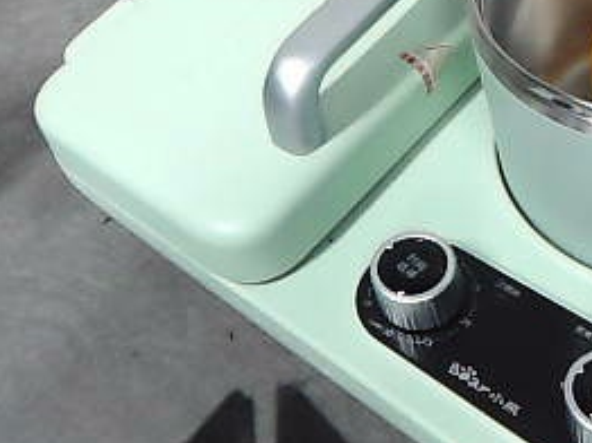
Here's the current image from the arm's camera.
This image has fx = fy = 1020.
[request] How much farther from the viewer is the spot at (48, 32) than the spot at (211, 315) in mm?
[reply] About 166 millimetres.
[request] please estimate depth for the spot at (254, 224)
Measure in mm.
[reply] About 403 millimetres from the camera.
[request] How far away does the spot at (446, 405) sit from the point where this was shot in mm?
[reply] About 370 millimetres from the camera.
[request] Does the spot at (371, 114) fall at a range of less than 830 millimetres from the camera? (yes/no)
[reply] Yes.
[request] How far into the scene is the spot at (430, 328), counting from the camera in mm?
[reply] It's 385 millimetres away.
